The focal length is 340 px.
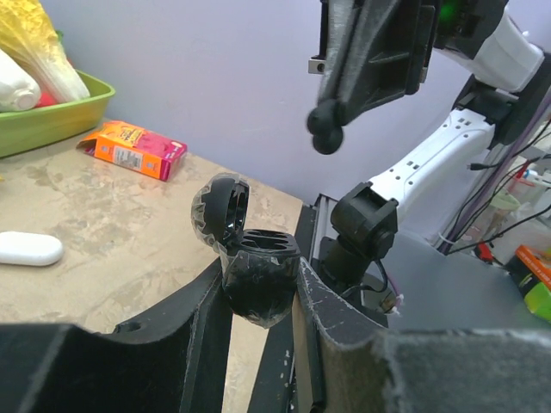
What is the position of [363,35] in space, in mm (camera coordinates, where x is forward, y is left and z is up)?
(162, -40, 85)

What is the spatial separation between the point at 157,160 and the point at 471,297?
62.8cm

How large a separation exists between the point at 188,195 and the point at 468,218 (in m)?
0.59

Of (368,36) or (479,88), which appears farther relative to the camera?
(479,88)

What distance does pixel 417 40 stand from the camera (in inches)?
7.66

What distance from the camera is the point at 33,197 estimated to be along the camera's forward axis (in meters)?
0.44

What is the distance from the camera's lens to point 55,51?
546mm

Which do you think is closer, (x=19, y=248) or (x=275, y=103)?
(x=19, y=248)

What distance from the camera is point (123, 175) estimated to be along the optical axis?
0.57 metres

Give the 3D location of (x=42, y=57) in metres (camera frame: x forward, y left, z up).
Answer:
(0.525, 0.377, 0.241)

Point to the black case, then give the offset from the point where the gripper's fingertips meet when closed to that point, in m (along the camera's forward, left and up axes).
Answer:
[261, 280], offset (-0.048, -0.002, 0.003)

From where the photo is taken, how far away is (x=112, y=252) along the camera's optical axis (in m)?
0.41

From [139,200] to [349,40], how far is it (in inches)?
17.56

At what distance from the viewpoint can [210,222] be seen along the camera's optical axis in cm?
10.0

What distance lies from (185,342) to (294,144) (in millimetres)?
695

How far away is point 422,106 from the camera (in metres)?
0.66

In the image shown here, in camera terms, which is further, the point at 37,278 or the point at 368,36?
the point at 37,278

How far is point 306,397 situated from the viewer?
0.07 m
